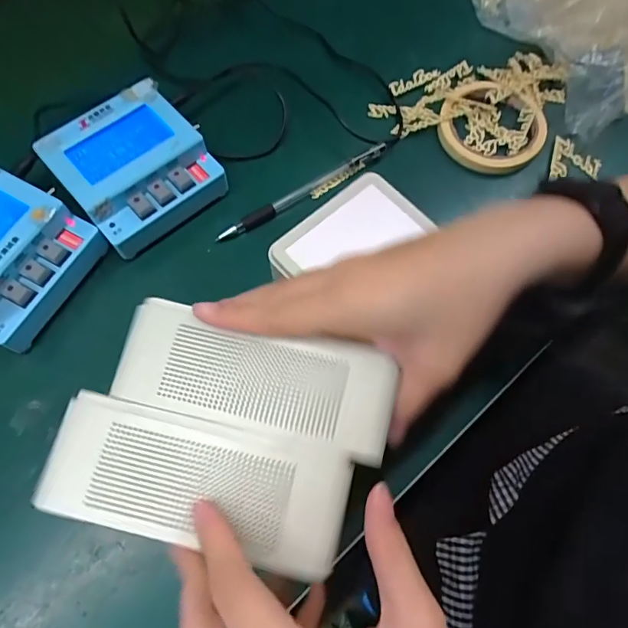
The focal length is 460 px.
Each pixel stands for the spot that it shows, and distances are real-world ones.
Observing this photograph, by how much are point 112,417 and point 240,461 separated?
6.3 centimetres

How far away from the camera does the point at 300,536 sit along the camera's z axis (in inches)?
7.88

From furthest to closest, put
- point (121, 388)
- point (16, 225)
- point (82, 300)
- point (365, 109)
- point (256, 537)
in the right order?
point (365, 109) → point (82, 300) → point (16, 225) → point (121, 388) → point (256, 537)

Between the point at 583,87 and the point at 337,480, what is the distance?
1.388 ft

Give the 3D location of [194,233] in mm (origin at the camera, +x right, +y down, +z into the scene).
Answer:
(-94, -63, 361)

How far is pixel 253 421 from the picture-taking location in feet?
0.713

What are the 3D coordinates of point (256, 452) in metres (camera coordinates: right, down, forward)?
(-0.026, 0.064, 0.211)

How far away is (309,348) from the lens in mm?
228

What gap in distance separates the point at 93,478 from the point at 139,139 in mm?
247

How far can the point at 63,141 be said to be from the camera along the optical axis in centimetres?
33.7

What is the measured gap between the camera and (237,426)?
21.6 cm

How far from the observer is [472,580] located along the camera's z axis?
0.384 meters

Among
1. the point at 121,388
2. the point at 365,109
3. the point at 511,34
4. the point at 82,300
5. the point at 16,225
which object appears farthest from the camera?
the point at 511,34

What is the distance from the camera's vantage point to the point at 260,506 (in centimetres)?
20.3

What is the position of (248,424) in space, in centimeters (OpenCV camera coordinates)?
(-3.1, 5.2, 21.7)

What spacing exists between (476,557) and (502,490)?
0.060 metres

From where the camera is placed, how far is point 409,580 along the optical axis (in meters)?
0.184

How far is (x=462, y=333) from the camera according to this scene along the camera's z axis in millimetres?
212

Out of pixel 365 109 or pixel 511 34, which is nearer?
pixel 365 109

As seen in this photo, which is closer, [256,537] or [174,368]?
[256,537]

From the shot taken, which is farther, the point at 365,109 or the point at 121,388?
the point at 365,109

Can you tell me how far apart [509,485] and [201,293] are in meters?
0.315

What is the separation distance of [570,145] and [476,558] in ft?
1.212
